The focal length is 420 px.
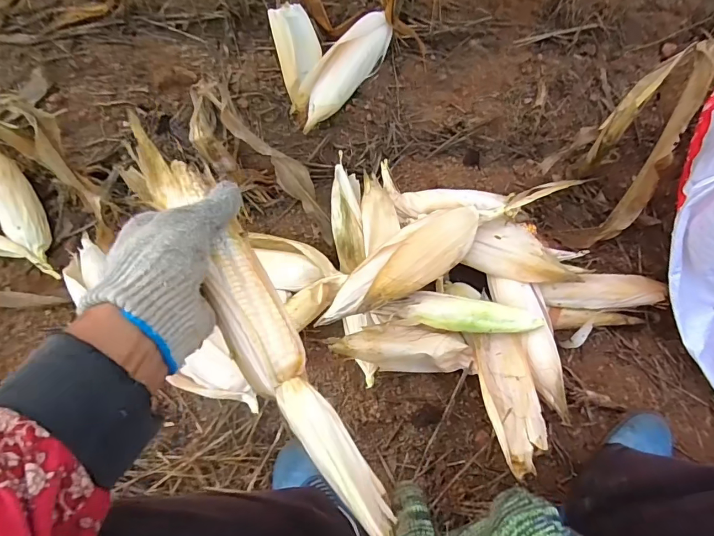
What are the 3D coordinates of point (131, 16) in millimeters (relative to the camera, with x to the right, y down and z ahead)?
(-443, -500, 890)

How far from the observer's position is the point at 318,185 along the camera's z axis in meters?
0.795

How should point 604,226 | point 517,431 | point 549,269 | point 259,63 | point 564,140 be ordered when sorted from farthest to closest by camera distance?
point 259,63, point 564,140, point 604,226, point 549,269, point 517,431

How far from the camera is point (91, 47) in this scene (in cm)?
89.2

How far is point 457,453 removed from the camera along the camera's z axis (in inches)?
24.86

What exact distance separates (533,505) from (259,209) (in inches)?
26.14

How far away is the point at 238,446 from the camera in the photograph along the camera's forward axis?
2.120 feet

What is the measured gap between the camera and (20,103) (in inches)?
23.81

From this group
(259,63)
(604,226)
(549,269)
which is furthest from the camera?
(259,63)

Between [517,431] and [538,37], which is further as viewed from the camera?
[538,37]

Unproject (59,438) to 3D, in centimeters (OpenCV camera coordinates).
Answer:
(-13.1, 7.6, 20.3)

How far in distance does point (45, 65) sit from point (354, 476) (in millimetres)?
1017

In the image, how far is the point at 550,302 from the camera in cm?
66.1

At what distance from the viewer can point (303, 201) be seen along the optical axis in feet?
2.481

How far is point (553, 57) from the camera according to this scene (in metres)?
0.817

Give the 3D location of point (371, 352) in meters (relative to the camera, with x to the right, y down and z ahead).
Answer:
(0.022, 0.110, 0.550)

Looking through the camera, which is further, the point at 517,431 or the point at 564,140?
the point at 564,140

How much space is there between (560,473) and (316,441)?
0.510m

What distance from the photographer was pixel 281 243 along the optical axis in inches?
27.15

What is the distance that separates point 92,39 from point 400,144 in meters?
0.656

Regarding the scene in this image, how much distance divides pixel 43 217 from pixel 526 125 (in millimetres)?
889

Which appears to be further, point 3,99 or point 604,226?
point 604,226

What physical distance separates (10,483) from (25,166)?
0.819 m
